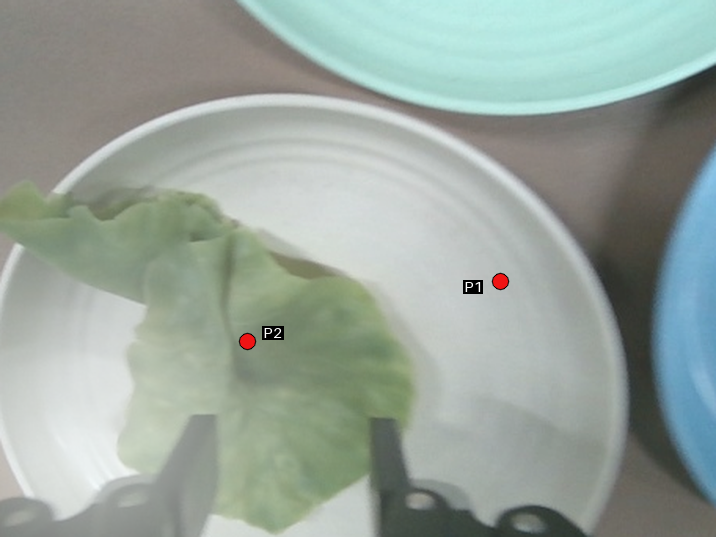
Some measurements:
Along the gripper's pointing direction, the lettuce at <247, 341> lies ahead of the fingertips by 2 cm.
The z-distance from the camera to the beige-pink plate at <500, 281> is 18 cm.
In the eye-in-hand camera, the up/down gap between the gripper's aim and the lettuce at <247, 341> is 3 cm up.
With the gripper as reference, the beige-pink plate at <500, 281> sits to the right.
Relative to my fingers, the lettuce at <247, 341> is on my left.
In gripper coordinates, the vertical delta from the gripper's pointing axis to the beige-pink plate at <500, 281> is 5 cm up.
